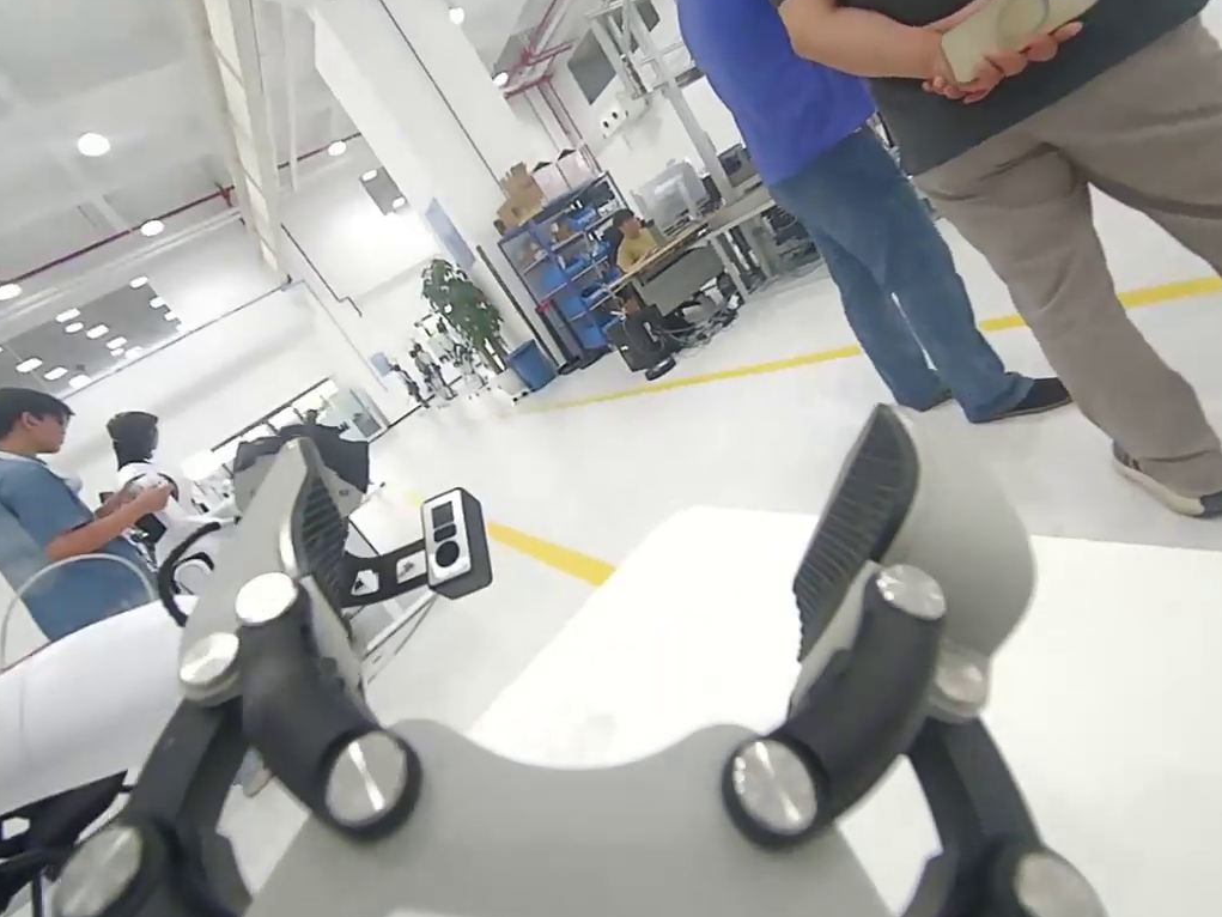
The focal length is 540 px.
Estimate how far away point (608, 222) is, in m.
5.151
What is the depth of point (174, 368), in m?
6.049
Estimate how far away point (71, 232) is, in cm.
537.6
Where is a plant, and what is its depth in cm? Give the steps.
Pixel: (453, 293)
Endpoints: (426, 269), (504, 347)
Span in pixels = sqrt((504 - 426)^2 + (347 - 269)^2) = 110 px
Physical span ≈ 124.4 cm
Depth = focal length * physical span / span in pixels = 540 * 124.4 / 110 = 610.7 cm
